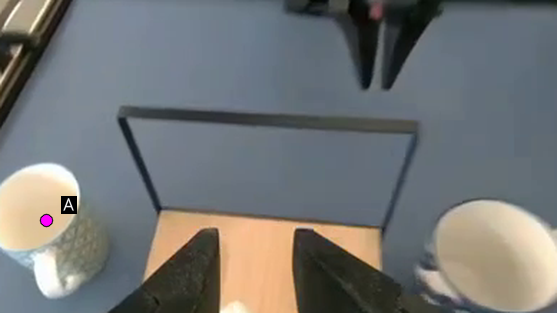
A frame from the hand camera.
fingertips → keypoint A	34.5 cm
